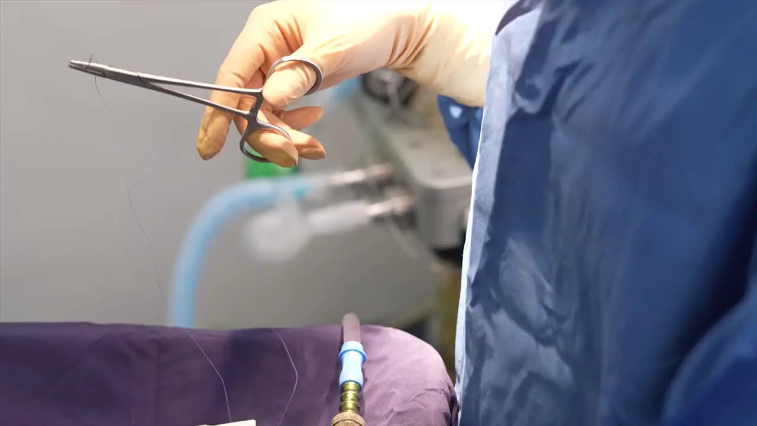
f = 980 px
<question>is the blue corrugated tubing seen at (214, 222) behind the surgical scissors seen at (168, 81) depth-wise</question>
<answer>Yes</answer>
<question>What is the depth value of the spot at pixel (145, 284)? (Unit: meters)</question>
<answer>0.834 meters</answer>
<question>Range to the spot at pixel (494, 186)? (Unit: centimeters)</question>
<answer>57.4 centimeters</answer>
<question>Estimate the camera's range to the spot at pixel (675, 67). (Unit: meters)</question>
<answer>0.485 meters</answer>
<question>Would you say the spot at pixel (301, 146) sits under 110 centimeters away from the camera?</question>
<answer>Yes</answer>
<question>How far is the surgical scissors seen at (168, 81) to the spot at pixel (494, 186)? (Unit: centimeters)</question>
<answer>20.1 centimeters</answer>
